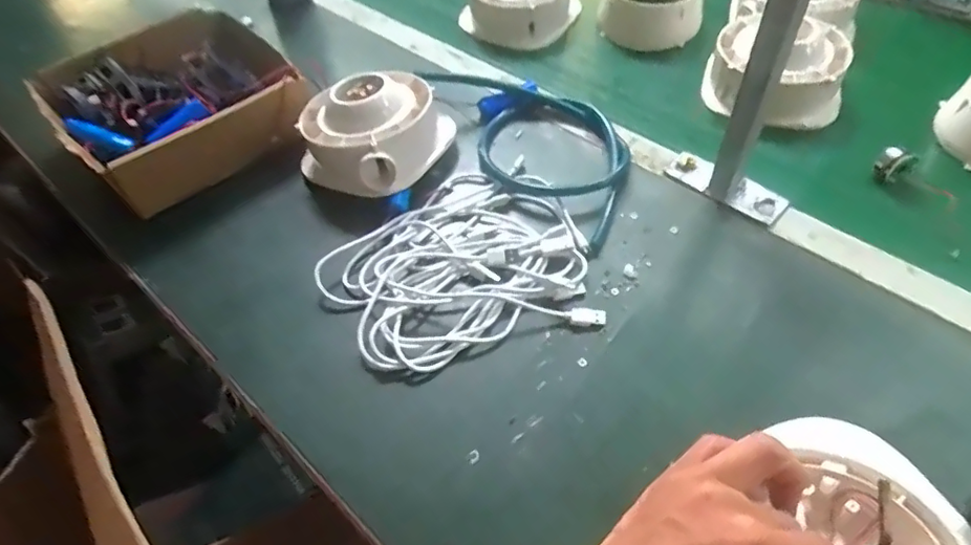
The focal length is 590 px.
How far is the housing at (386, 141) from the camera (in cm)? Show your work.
Endpoints: (296, 127), (456, 127)
Actual size: about 16.2 cm
Size in the image = 456 - 296 = 160 px
Depth = focal length * actual size / size in the image = 590 * 16.2 / 160 = 59.7 cm
